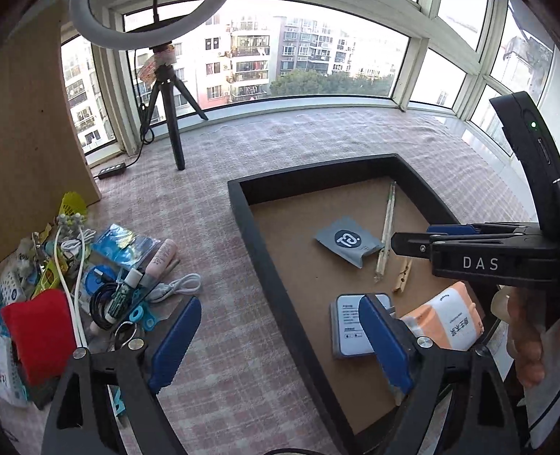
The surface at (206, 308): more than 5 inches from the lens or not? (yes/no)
Yes.
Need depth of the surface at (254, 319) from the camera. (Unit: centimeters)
~23 centimeters.
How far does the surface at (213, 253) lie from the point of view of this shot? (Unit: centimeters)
~27 centimeters.
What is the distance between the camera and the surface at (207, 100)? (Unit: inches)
~18 inches.
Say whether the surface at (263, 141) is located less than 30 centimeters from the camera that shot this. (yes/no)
No.
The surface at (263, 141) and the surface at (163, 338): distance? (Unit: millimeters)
~417 millimeters.
